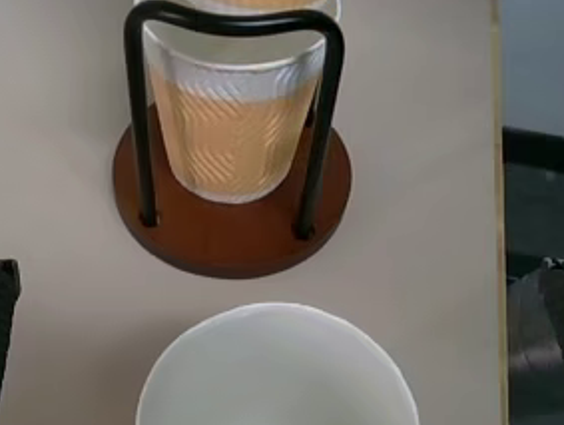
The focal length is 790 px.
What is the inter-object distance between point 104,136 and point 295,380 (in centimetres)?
15.5

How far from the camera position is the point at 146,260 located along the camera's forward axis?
12.38 inches

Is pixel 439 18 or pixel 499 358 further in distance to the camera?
pixel 439 18

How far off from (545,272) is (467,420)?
199 millimetres

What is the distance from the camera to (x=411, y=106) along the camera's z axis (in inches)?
14.71

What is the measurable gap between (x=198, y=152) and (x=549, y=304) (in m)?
0.20

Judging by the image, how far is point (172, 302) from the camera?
1.002 ft

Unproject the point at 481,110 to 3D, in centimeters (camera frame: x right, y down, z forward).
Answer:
(9.1, -4.7, 37.6)

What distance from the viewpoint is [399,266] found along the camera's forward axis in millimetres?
325

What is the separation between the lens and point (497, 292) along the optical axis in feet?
1.06

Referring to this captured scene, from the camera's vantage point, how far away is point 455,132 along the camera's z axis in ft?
1.21

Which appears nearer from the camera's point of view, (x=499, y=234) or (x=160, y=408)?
(x=160, y=408)

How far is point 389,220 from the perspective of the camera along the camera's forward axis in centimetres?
33.7

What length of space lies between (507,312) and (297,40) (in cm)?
15.6

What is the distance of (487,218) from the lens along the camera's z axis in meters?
0.34

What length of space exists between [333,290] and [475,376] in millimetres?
61

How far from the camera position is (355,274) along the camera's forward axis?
32.1cm

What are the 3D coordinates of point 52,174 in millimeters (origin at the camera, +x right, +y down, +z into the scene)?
(-99, -16, 333)

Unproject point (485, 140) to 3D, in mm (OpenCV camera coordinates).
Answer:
(91, -32, 367)

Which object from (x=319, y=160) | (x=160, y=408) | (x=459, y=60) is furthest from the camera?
(x=459, y=60)

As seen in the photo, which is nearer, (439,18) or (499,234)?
(499,234)

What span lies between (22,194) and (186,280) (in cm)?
8.1

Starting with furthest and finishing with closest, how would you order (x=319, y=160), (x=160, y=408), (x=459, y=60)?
(x=459, y=60) → (x=319, y=160) → (x=160, y=408)
